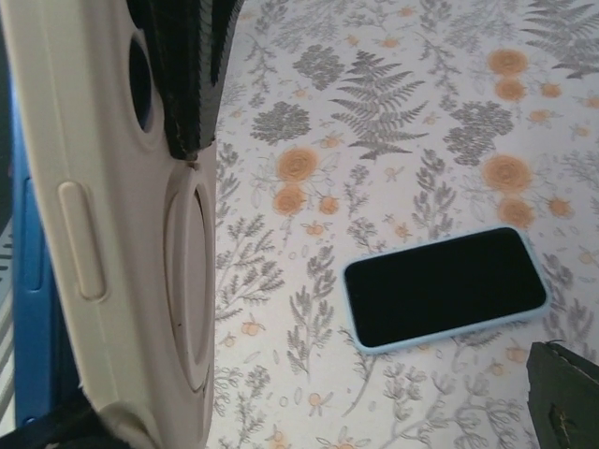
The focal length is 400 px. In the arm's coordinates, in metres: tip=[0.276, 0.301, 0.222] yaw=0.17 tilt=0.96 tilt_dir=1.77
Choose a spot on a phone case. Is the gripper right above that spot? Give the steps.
Phone case: pixel (528, 315)
Spot straight below the gripper: (376, 426)
Gap right in the image ~ 0.114 m
Gap up in the image ~ 0.073 m
Image right, in the arm's axes = (cos(yaw), sin(yaw)) = (cos(0.17), sin(0.17)) = (0.986, 0.169)
Image up, in the arm's axes = (-sin(yaw), cos(yaw)) = (-0.169, 0.986)
Move = gap right * image right + gap up * image up = 0.114 * (0.986, 0.169) + 0.073 * (-0.169, 0.986) = (0.100, 0.091) m
New position = tip + move = (0.276, 0.301) + (0.100, 0.091) = (0.376, 0.392) m
Length of the move = sqrt(0.100**2 + 0.091**2) = 0.135 m
Lined up (within 0.02 m)? 0.135 >= 0.02, so no
